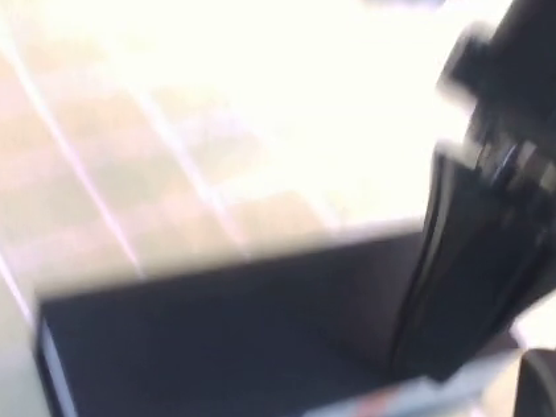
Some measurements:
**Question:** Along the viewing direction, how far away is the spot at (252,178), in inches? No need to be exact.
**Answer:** 16 inches

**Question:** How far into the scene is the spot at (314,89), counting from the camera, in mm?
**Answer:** 465 millimeters

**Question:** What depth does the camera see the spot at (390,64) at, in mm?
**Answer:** 501 millimeters

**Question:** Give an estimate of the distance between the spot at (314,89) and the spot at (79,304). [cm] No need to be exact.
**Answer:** 24 centimeters

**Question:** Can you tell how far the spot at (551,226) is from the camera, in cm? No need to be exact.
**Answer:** 23 centimeters

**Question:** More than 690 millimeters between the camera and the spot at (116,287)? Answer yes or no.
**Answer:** no

